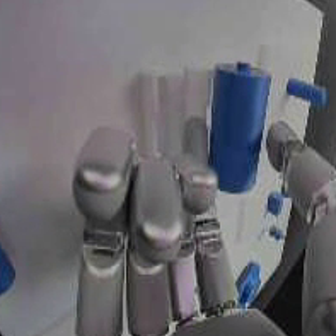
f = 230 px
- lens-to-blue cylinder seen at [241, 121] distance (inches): 4.7
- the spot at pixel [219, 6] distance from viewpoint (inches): 5.3
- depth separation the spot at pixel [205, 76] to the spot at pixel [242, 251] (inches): 4.6
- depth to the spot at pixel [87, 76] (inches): 4.2
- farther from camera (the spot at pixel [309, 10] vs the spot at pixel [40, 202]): spot at pixel [309, 10]
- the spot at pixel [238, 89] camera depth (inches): 4.5
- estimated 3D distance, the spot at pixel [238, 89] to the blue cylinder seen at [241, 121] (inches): 0.6
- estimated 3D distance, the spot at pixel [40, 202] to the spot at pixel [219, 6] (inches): 5.4
